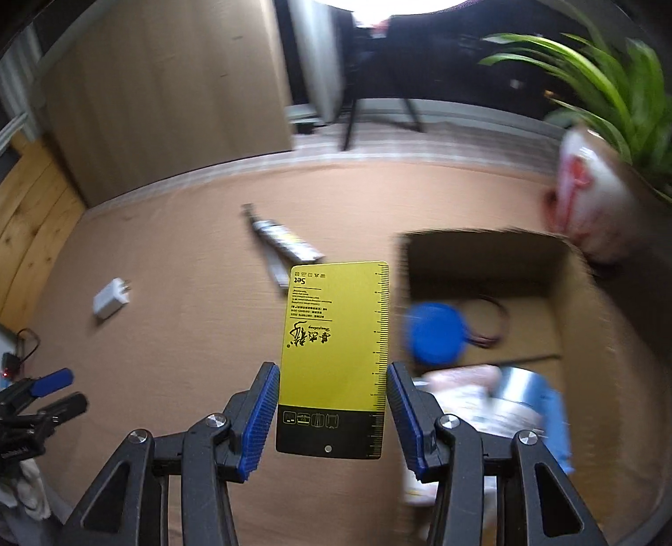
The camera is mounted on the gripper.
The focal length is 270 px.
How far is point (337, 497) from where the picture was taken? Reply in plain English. I'd estimate 15.2 centimeters.
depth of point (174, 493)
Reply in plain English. Point (174, 493) sits about 15.3 centimeters away.
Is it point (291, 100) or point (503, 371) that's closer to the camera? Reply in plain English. Closer: point (503, 371)
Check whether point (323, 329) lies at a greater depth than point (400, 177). no
